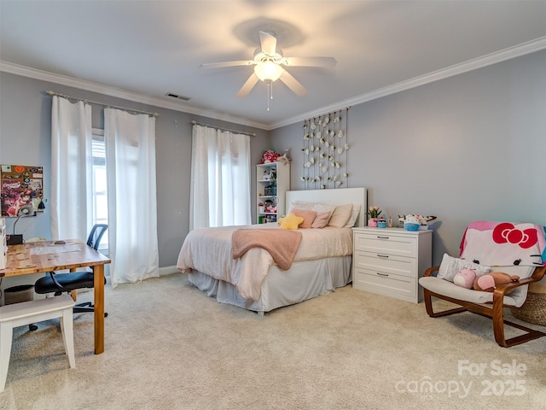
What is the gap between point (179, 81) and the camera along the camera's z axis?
3.65 m

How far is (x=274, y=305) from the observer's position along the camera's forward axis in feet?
9.56

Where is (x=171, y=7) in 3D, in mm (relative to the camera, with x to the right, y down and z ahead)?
(-786, -1536, 2240)

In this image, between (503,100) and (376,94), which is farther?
(376,94)

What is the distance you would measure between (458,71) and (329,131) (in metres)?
1.85

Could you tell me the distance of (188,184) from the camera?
4707 millimetres

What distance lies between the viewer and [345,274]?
382cm

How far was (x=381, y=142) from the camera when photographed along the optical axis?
401 cm

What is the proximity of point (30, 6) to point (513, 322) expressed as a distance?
4864 mm

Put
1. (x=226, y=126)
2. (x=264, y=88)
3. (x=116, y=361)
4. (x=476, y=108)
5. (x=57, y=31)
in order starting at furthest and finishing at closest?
(x=226, y=126) → (x=264, y=88) → (x=476, y=108) → (x=57, y=31) → (x=116, y=361)

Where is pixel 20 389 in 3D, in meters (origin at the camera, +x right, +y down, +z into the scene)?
(-1.49, 1.09, 1.70)

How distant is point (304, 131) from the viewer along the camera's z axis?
5.06m

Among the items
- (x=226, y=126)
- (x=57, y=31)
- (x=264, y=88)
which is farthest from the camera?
(x=226, y=126)

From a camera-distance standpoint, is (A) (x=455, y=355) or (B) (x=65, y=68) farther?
(B) (x=65, y=68)

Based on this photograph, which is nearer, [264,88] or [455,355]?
[455,355]

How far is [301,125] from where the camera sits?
512cm

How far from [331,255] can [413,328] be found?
1240 mm

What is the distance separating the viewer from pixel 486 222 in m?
2.88

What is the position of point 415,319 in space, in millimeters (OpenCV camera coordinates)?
(1340, 1068, 2701)

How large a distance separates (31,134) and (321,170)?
3.90 meters

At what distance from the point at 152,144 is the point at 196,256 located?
185 cm

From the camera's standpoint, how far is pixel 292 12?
2.28m

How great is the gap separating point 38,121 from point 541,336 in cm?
545
